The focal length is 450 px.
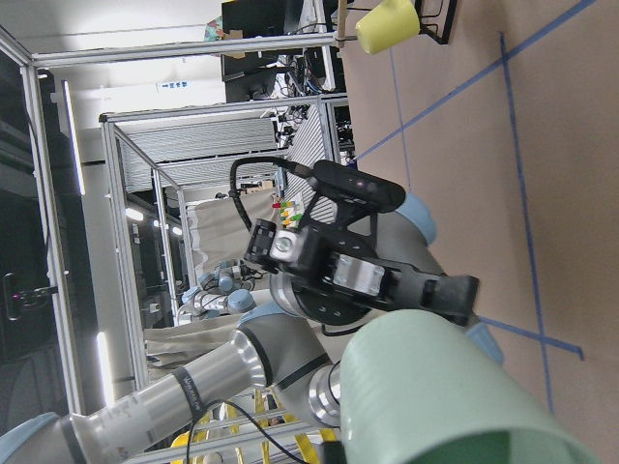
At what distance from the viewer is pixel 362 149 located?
1344 millimetres

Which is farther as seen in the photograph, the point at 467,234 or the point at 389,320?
the point at 467,234

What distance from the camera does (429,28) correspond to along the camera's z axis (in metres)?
0.82

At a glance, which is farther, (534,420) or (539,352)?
(539,352)

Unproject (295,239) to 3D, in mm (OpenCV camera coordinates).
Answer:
(-12, 7, 350)

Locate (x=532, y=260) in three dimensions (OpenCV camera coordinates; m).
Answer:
(0.315, 0.043, 0.635)

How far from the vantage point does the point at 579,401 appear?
57.8 centimetres

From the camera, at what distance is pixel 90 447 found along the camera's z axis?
1.668 feet

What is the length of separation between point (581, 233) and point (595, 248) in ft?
0.08

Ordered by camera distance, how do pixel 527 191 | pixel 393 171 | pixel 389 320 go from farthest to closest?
pixel 393 171, pixel 527 191, pixel 389 320

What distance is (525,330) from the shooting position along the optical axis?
2.209ft

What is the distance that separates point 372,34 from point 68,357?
3.802ft

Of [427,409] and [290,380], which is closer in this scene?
[427,409]

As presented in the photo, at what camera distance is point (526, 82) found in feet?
1.94

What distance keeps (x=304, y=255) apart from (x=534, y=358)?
1.612 ft

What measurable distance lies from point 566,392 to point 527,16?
0.50 metres

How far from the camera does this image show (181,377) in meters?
0.56

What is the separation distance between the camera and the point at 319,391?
1.708ft

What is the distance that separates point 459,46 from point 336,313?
549 millimetres

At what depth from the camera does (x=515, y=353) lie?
70.6 centimetres

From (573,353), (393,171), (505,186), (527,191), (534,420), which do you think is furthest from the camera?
(393,171)

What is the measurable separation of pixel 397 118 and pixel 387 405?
3.161 ft

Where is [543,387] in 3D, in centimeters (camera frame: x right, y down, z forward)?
(33.8, 22.8, 65.0)
